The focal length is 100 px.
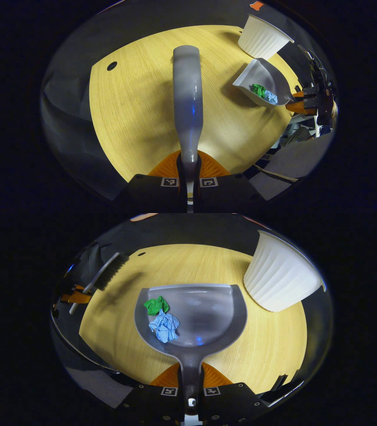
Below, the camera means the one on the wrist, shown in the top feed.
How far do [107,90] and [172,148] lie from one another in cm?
26.7

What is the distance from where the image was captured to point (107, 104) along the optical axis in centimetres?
21.7

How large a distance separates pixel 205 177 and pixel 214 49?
0.383 m

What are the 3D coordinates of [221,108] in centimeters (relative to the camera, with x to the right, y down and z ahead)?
(8.1, 0.5, 24.1)

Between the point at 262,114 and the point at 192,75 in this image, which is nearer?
the point at 192,75

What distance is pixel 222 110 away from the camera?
24.0cm

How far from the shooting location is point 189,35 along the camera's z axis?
1.010 feet

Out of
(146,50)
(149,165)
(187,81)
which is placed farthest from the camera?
(146,50)

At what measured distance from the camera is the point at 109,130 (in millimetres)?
199

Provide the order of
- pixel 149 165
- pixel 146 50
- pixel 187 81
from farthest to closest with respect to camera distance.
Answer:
pixel 146 50 → pixel 149 165 → pixel 187 81

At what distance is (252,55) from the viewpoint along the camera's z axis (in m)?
0.321

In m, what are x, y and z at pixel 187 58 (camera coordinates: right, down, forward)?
(-0.001, -0.067, 0.111)

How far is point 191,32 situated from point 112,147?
21.55 inches

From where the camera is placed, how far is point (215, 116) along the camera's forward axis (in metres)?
0.234

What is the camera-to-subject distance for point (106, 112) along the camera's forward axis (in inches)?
8.31

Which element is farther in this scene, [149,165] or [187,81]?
[149,165]

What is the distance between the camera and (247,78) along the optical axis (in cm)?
27.4

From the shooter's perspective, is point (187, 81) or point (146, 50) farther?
point (146, 50)

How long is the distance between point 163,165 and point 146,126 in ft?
0.482

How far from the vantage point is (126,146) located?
0.195 m

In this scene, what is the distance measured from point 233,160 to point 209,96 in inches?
7.97

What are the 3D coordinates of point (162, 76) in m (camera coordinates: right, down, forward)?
(-0.071, -0.091, 0.250)

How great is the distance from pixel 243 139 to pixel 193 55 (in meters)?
0.249
